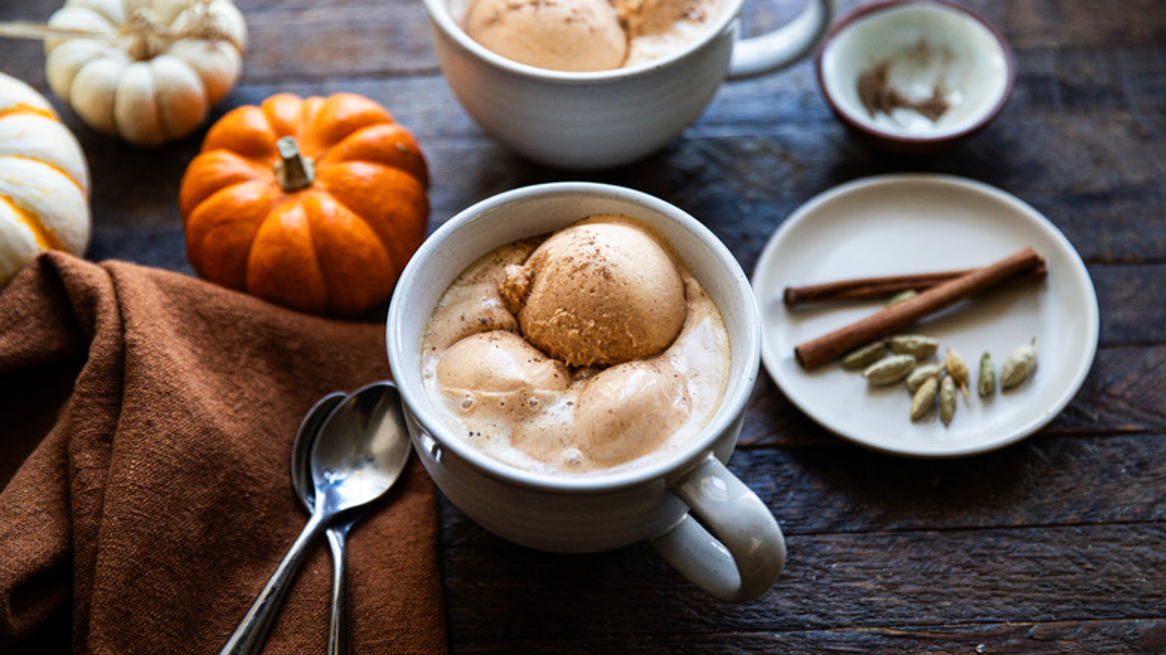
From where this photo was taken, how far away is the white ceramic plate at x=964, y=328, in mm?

448 mm

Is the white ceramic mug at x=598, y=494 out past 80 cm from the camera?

No

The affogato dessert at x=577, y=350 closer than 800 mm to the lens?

Yes

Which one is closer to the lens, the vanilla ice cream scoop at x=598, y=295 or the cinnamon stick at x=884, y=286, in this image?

The vanilla ice cream scoop

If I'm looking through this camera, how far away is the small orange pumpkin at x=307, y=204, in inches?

17.3 in

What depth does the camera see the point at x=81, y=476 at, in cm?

38.2 cm

